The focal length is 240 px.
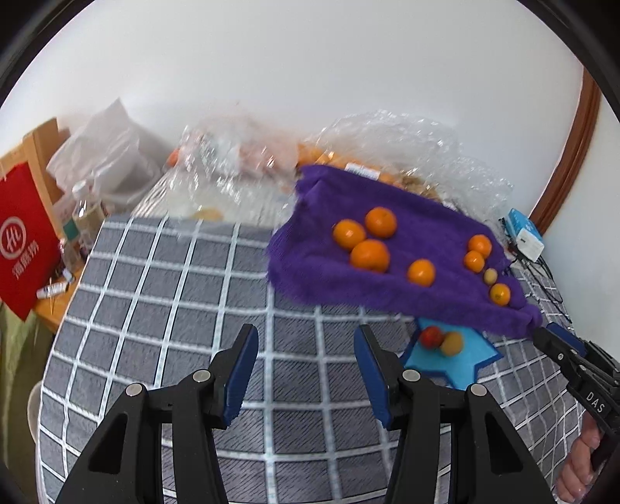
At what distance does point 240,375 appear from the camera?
0.081m

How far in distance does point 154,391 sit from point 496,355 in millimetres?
321

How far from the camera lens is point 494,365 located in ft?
0.638

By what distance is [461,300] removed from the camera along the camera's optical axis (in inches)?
7.96

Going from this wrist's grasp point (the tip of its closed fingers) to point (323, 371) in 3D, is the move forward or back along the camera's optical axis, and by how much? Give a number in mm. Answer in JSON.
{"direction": "forward", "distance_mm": 41}

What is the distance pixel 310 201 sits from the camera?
0.262 meters

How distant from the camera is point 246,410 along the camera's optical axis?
0.141 m

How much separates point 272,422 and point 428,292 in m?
0.171

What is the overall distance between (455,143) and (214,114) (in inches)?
19.59

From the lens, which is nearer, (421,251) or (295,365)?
(295,365)

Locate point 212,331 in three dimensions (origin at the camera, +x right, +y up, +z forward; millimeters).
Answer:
(-75, -50, 176)

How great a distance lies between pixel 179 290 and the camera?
0.191 metres

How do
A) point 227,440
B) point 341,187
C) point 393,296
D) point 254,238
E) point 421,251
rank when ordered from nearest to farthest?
point 227,440, point 393,296, point 254,238, point 421,251, point 341,187

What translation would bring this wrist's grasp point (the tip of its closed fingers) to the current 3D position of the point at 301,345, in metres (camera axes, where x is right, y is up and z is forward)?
(-0.004, -0.026, 0.052)

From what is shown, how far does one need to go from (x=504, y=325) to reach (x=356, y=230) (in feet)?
0.743

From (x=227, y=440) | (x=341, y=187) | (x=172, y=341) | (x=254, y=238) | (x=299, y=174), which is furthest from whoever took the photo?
(x=299, y=174)

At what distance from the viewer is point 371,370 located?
0.276 ft

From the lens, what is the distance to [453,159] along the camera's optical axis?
1.235 feet

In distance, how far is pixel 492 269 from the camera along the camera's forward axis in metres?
0.272

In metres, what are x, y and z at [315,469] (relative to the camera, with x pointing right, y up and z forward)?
(0.006, -0.134, 0.117)

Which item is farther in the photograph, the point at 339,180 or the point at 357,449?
the point at 339,180

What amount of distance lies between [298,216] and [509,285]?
328 mm

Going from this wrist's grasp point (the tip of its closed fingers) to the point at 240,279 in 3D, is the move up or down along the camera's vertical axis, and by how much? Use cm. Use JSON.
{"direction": "up", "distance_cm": 2.5}

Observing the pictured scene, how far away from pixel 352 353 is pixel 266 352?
70 mm

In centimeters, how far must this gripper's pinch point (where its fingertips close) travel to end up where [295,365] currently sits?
5.6

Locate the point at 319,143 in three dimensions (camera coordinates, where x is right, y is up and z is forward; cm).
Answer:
(2.2, 21.0, 35.9)

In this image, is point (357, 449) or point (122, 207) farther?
point (122, 207)
